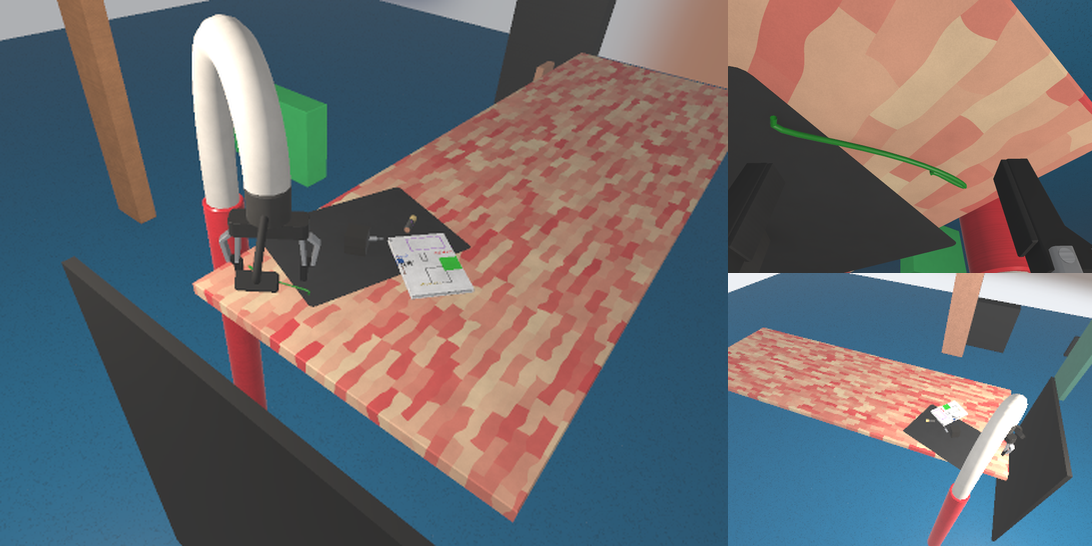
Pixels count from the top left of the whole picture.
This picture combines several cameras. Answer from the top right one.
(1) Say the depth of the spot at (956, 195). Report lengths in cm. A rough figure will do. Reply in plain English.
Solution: The spot at (956, 195) sits 20 cm from the camera.
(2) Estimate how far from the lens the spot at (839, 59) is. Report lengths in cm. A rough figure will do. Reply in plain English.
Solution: The spot at (839, 59) appears at a camera distance of 11 cm.
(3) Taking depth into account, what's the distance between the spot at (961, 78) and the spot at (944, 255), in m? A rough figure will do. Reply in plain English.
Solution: The spot at (961, 78) and the spot at (944, 255) are 2.00 m apart.
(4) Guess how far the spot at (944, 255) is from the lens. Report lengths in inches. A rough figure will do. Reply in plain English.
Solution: The spot at (944, 255) is at a depth of 73 in.
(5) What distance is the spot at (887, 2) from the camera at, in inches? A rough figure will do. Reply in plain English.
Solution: Seen from the camera, the spot at (887, 2) lies at a depth of 4 in.
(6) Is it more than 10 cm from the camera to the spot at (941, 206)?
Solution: Yep.
